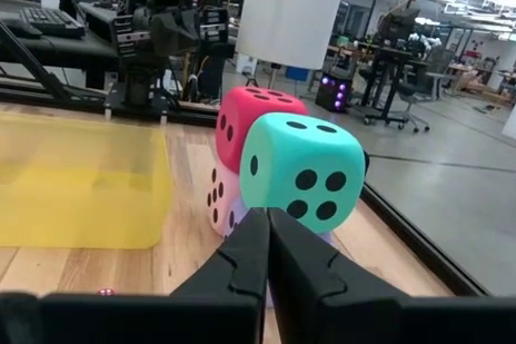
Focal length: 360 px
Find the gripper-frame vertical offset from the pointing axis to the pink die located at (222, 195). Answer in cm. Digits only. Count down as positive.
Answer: 11.0
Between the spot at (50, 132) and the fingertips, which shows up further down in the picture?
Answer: the fingertips
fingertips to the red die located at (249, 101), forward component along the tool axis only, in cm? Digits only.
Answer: 24.8
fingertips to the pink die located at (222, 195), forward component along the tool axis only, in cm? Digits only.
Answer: 23.9
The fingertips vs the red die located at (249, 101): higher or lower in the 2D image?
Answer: lower
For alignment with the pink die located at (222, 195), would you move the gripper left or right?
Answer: left
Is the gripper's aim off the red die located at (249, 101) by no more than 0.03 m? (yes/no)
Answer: yes
